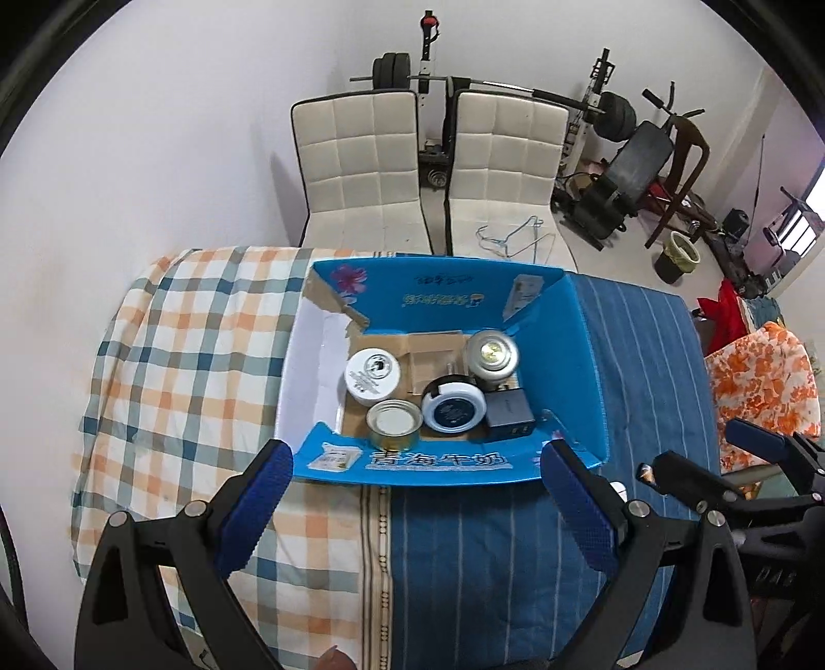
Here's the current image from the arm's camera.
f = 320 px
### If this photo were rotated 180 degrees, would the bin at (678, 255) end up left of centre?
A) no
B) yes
B) yes

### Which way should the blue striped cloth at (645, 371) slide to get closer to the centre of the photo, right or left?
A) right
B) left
B) left

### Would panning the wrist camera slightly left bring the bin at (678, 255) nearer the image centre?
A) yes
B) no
B) no

